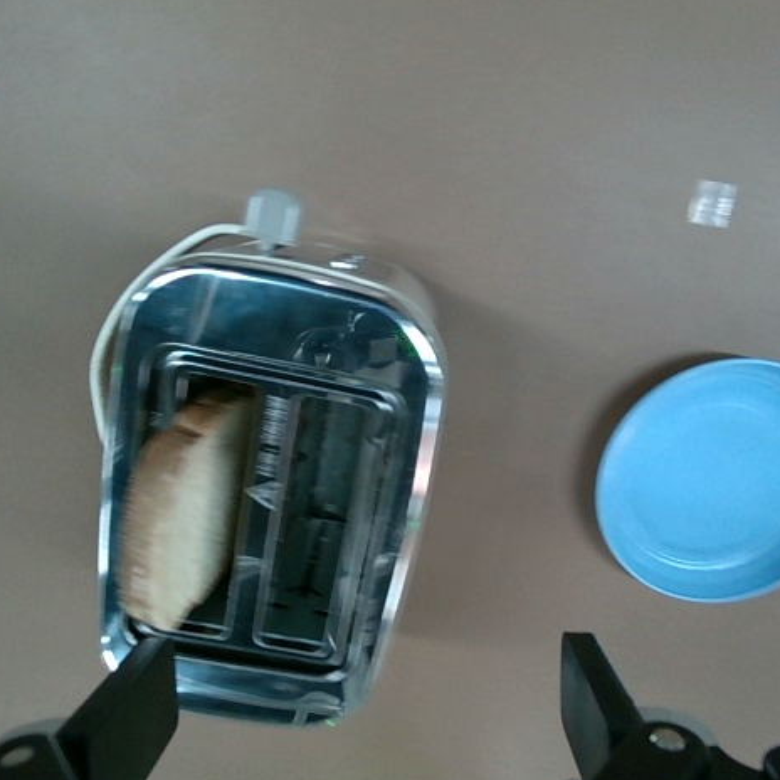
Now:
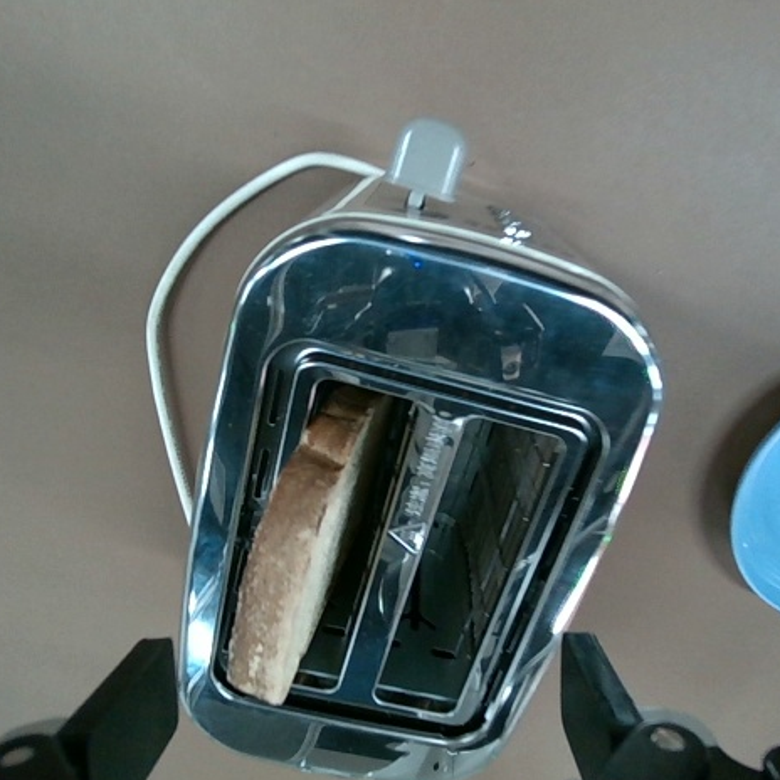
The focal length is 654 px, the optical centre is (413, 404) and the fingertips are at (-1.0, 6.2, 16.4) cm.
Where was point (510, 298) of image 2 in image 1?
[319, 306]
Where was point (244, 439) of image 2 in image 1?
[132, 423]
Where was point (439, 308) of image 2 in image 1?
[267, 315]
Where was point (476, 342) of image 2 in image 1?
[297, 339]
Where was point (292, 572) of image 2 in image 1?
[157, 506]
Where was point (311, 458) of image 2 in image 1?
[178, 429]
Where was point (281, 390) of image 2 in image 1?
[157, 384]
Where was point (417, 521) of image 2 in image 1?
[271, 482]
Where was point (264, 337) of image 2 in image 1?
[142, 344]
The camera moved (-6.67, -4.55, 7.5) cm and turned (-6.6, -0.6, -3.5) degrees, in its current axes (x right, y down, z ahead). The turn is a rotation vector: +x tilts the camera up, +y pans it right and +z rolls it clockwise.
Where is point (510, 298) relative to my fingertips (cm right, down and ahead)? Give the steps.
In image 1: (319, 306)
Lens distortion: small
Without the rotation = (319, 306) rotated by (6.6, 0.6, 3.5) degrees = (332, 222)
Parallax in x = 332 − 510 = -178 px
Pixels from centre = 332 − 413 = -81 px
Depth = (focal length × move right − pixels from centre × move ahead) / parallax = (654 × (-6.67) − (-81) × 7.5) / (-178) = (-4362.18 − (-607.5)) / (-178) = -3754.68 / (-178) = 21.1 cm
Right of the camera = (x − centre x) × depth / focal length = (510 − 413) × 21.1 / 654 = 3.1 cm
Down from the camera = (y − centre y) × depth / focal length = (298 − 404) × 21.1 / 654 = -3.4 cm
From the fingertips = (right, down, depth) − fingertips = (3.1, -3.4, 21.1) − (-1.0, 6.2, 16.4) = (4.1, -9.6, 4.7) cm
Between the fingers? no
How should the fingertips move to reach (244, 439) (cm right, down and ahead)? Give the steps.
In image 1: (132, 423)
Lens distortion: small
Without the rotation = (132, 423) rotated by (6.6, 0.6, 3.5) degrees = (140, 331)
Parallax in y = 331 − 439 = -108 px
Pixels from centre = 331 − 404 = -73 px
Depth = (focal length × move down − pixels from centre × move ahead) / parallax = (654 × (-4.55) − (-73) × 7.5) / (-108) = (-2975.7 − (-547.5)) / (-108) = -2428.2 / (-108) = 22.5 cm
Right of the camera = (x − centre x) × depth / focal length = (244 − 413) × 22.5 / 654 = -5.8 cm
Down from the camera = (y − centre y) × depth / focal length = (439 − 404) × 22.5 / 654 = 1.2 cm
From the fingertips = (right, down, depth) − fingertips = (-5.8, 1.2, 22.5) − (-1.0, 6.2, 16.4) = (-4.8, -5.0, 6.1) cm
Between the fingers? no
